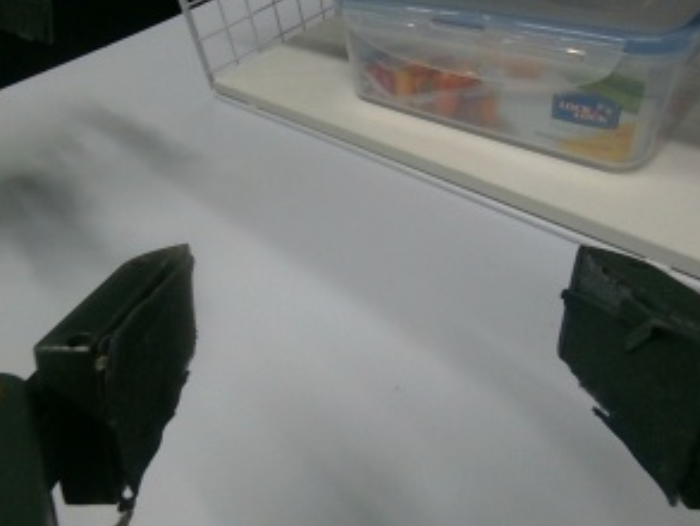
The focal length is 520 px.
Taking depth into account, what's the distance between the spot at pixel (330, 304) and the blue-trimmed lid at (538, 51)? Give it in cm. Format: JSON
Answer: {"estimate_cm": 14.6}
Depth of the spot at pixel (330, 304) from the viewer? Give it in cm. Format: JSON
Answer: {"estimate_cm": 23.6}
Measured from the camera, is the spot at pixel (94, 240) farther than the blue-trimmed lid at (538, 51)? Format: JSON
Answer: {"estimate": true}
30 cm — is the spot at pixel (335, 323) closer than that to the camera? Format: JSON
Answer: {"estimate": true}
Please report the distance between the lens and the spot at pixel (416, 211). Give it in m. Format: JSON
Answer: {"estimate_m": 0.275}
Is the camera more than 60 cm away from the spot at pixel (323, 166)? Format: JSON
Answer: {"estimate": false}
